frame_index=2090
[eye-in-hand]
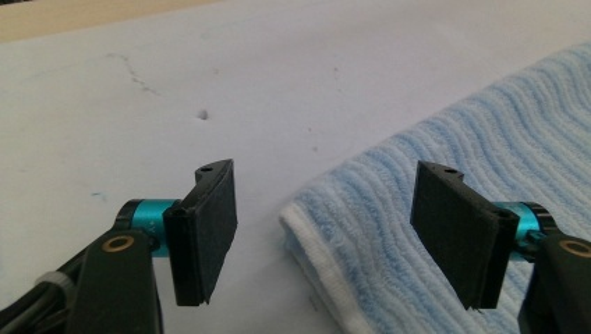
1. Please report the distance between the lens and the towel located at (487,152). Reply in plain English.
15.4 cm from the camera.
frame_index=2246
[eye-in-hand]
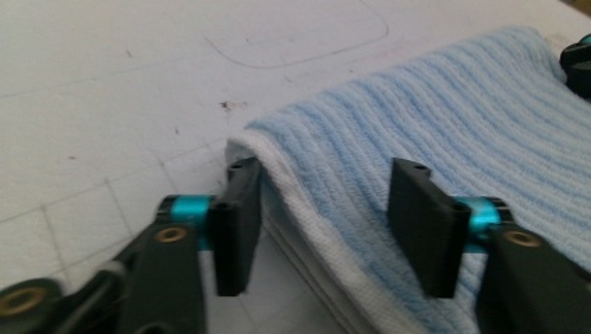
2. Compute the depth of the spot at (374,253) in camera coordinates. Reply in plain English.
Roughly 9.7 cm from the viewpoint.
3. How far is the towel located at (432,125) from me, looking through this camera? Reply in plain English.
I'd say 16.6 cm.
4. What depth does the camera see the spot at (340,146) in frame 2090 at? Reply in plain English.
15.4 cm from the camera.
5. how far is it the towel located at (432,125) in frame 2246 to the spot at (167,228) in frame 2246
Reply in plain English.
The distance is about 14.8 cm.
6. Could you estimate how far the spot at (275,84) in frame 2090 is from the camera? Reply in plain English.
Around 17.2 cm.
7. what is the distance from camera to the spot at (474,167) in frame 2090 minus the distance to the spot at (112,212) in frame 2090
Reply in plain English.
Approximately 2.8 cm.
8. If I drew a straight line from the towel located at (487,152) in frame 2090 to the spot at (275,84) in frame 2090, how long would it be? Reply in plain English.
Around 11.8 cm.
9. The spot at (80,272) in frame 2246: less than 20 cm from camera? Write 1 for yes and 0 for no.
1
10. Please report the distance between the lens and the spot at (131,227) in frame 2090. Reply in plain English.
I'd estimate 7.3 cm.
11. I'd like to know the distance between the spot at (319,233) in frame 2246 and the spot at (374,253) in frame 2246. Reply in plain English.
Straight line: 1.9 cm.
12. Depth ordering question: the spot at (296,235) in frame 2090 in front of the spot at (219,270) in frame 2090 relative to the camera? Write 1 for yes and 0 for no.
0
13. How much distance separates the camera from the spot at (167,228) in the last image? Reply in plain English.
6.8 cm, roughly.
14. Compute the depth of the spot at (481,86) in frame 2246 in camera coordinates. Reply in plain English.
Roughly 19.0 cm.
